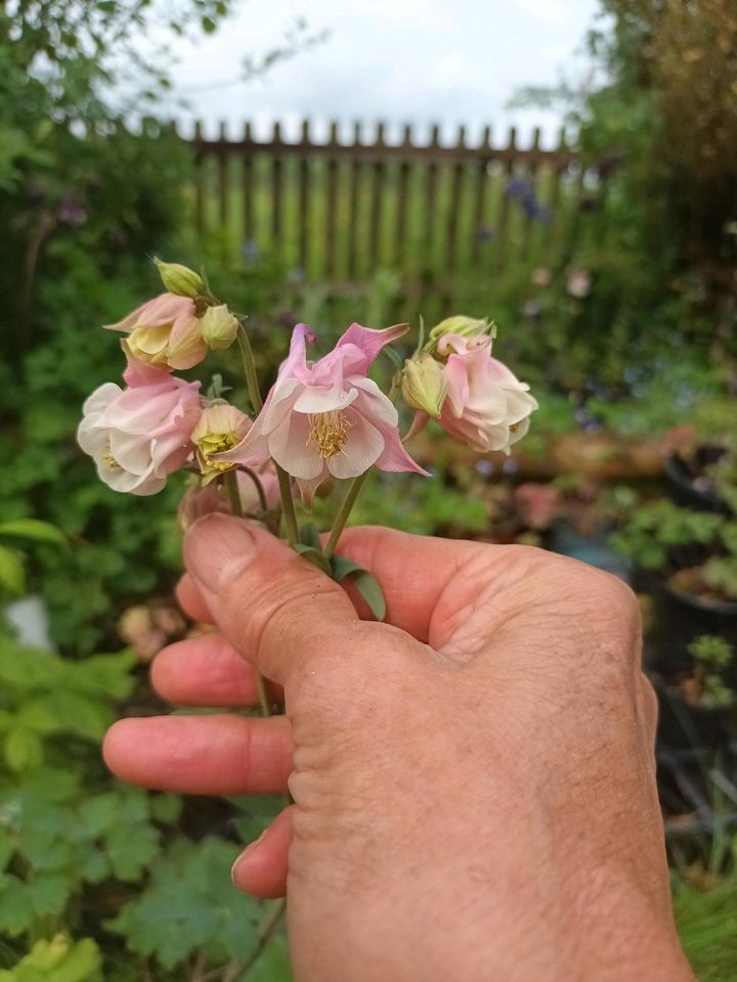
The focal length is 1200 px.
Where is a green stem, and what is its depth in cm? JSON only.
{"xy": [258, 408], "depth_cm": 34.4}
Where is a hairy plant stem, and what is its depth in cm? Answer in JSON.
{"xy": [240, 514], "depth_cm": 36.1}
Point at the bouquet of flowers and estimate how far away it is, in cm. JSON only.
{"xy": [290, 416], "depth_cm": 32.8}
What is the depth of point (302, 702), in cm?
33.2
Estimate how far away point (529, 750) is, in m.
0.325
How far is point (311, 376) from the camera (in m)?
0.320
